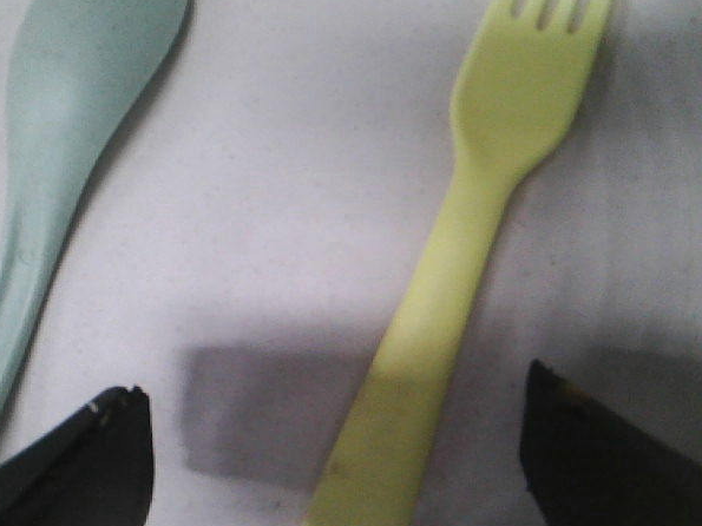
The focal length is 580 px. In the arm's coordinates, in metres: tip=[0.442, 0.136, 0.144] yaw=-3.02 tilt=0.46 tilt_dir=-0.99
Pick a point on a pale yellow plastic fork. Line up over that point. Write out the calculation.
Pale yellow plastic fork: at (526, 70)
Going straight down, the gripper lands at: (348, 412)
Offset right in the image ≈ 0.040 m
Offset up in the image ≈ 0.073 m
Image right, in the arm's axes = (cos(yaw), sin(yaw)) = (cos(-3.02), sin(-3.02)) = (-0.993, -0.121)
Image up, in the arm's axes = (-sin(yaw), cos(yaw)) = (0.121, -0.993)
Move = offset right × image right + offset up × image up = 0.040 × (-0.993, -0.121) + 0.073 × (0.121, -0.993) = (-0.031, -0.077) m
Goal = tip + move = (0.442, 0.136) + (-0.031, -0.077) = (0.411, 0.059) m
Distance to move = √((-0.031)² + (-0.077)²) = 0.083 m
Lined up already (within 0.02 m)? 0.083 ≥ 0.02, so no
